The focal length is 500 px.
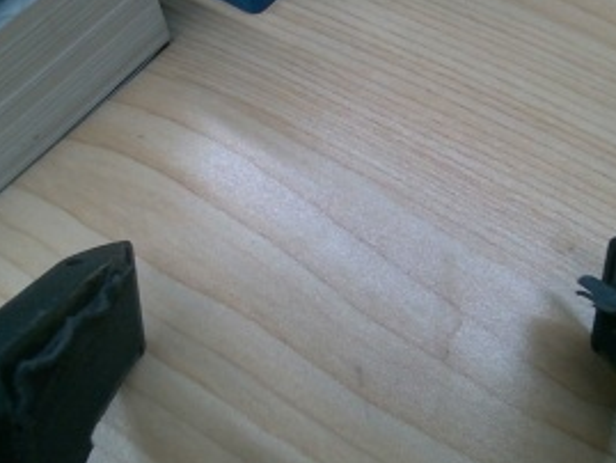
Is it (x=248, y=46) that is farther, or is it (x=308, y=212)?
(x=248, y=46)

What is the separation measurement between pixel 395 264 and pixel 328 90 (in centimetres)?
5.0

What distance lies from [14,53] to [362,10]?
0.291 feet

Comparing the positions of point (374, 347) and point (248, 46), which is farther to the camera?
point (248, 46)

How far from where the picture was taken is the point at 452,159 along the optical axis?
0.12m

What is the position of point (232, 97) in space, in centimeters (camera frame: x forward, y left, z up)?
(12.7, 1.9, 3.4)

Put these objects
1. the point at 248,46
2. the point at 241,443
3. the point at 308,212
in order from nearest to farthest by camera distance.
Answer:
the point at 241,443
the point at 308,212
the point at 248,46

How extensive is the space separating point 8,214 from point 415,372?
9.5 cm

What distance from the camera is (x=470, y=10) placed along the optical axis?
0.457ft

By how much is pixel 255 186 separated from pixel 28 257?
2.00 inches

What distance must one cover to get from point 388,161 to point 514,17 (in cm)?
6.3

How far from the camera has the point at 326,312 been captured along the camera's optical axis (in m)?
0.10

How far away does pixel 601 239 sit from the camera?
4.18 inches

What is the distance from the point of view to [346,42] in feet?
0.44

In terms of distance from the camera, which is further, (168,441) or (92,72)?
(92,72)

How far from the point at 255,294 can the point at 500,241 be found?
2.11 inches

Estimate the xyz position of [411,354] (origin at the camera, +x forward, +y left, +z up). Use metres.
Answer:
(0.096, -0.020, -0.024)

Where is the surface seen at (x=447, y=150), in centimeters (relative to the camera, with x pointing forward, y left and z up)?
(11.8, -3.3, 1.9)

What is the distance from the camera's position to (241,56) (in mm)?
133

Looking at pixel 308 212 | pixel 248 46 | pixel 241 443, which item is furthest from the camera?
pixel 248 46

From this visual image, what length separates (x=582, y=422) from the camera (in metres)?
0.09

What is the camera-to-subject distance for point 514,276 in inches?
4.06

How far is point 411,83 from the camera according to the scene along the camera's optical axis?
5.02 inches
